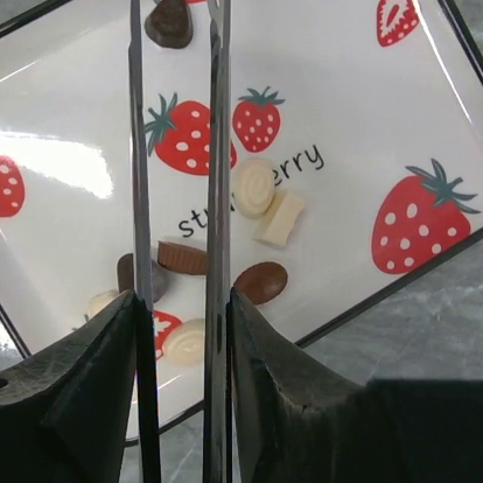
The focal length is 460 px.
Should the camera pan right to bring the white strawberry tray at [378, 109] to the centre of the shot?
yes

Suppose someone pokes the white strawberry tray at [378, 109] so it slides left in the picture; does it go away from the centre or toward the centre of the frame?
toward the centre

